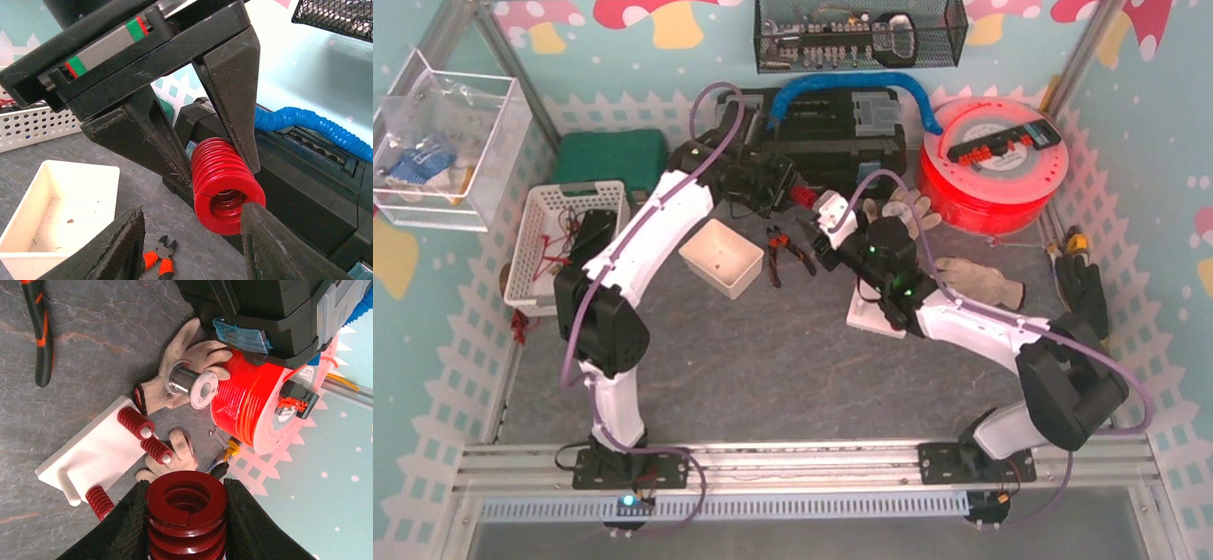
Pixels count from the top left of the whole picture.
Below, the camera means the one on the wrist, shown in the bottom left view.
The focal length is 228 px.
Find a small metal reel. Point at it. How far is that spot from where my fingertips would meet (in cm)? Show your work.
Where the fingertips would meet: pixel (191, 502), depth ≈ 9.5 cm
Small metal reel: pixel (192, 385), depth ≈ 33.3 cm
Forward = object depth − fingertip depth = 33.3 − 9.5 = 23.8 cm
Right of the fingertips ≈ 0.3 cm
Down from the fingertips ≈ -8.8 cm
Total distance = √(forward² + right² + down²) = √(23.8² + 0.3² + (-8.8)²) = 25.4 cm
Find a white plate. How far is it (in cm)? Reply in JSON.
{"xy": [94, 448], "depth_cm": 32.9}
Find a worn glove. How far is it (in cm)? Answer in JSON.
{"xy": [174, 356], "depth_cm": 35.0}
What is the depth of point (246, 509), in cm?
6.9
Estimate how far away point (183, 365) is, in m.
0.365
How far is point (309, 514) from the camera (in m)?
0.593
